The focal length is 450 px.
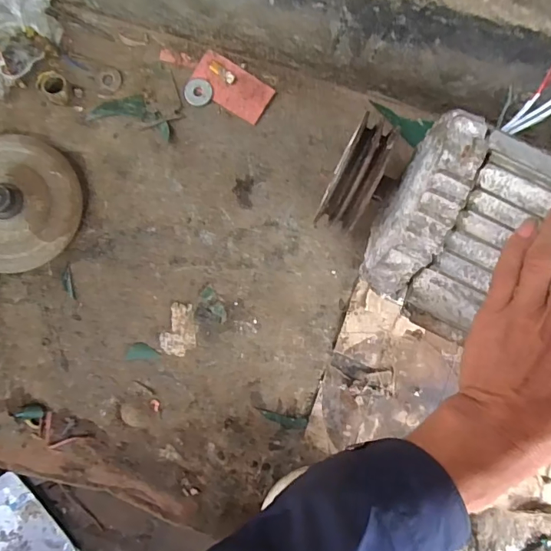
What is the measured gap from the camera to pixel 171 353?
19.40 inches

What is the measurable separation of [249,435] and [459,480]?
263 mm

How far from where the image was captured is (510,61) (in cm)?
39.6

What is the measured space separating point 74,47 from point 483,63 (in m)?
0.43

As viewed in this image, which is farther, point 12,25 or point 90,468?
point 90,468

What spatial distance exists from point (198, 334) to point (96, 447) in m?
0.17

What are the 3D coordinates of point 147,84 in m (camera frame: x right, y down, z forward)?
(-0.144, -0.215, 0.504)

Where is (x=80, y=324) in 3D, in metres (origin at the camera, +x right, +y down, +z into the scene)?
(-0.213, 0.053, 0.492)

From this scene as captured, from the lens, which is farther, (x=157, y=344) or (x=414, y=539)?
(x=157, y=344)

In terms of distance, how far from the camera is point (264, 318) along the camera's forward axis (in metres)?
0.50

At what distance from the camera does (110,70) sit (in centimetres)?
50.2

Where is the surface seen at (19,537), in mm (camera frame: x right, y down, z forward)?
(-356, 364, 631)

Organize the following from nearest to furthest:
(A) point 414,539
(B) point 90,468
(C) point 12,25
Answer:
(A) point 414,539
(C) point 12,25
(B) point 90,468

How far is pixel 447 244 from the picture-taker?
33.7 cm

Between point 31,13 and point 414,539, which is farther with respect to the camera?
point 31,13

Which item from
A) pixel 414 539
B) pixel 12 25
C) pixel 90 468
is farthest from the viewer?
pixel 90 468

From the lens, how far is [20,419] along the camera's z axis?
49.6cm

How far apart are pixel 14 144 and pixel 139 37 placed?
0.599ft

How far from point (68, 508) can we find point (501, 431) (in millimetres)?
609

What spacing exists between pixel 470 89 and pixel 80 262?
44.7 centimetres

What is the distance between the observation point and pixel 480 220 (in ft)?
1.08

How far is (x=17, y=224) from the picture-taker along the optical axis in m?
0.47

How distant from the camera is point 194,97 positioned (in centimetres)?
50.6
